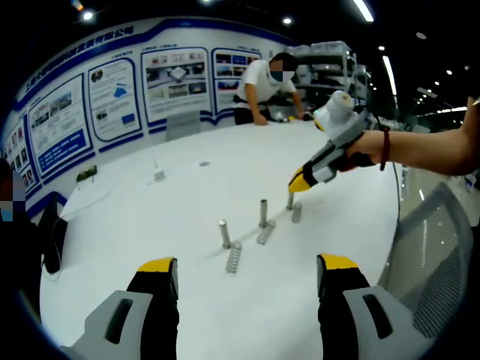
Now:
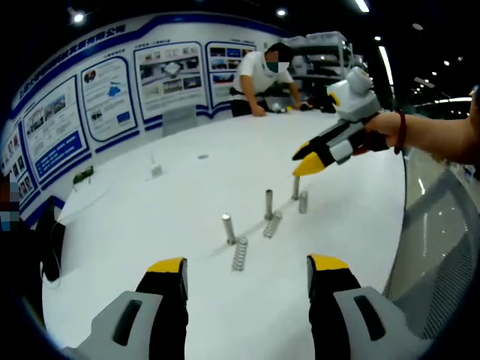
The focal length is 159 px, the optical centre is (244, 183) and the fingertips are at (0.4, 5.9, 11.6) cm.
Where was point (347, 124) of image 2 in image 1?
[333, 148]
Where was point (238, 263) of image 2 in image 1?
[231, 265]
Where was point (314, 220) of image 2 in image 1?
[307, 229]
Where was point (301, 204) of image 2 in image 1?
[295, 214]
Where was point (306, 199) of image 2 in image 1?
[300, 210]
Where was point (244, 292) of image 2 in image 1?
[236, 292]
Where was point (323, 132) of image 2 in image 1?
[314, 156]
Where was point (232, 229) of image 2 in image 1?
[227, 235]
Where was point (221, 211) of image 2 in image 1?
[218, 217]
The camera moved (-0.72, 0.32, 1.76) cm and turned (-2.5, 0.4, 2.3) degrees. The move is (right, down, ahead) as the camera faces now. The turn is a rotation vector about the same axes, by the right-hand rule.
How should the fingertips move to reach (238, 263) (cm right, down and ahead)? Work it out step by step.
Same point in image 1: (231, 265)
Lens distortion: small
With the camera's turn undone = (231, 265) rotated by (2.5, -0.4, -2.3) degrees = (233, 257)
Parallax in y = 257 - 263 = -6 px, too small to triangulate
Estimated depth: about 20.4 cm
Right of the camera: about -0.8 cm
Down from the camera: about 11.1 cm
From the fingertips = (right, down, depth) - fingertips = (-0.8, 11.1, 20.4) - (0.4, 5.9, 11.6) = (-1.2, 5.2, 8.8) cm
Between the fingers? no
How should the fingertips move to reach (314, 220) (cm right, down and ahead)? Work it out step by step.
Same point in image 1: (307, 229)
Lens distortion: small
With the camera's turn undone = (307, 229) rotated by (2.5, -0.4, -2.3) degrees = (307, 219)
Parallax in x = 307 - 314 = -7 px, too small to triangulate
Estimated depth: about 26.2 cm
Right of the camera: about 12.7 cm
Down from the camera: about 6.5 cm
From the fingertips = (right, down, depth) - fingertips = (12.7, 6.5, 26.2) - (0.4, 5.9, 11.6) = (12.3, 0.6, 14.6) cm
Between the fingers? no
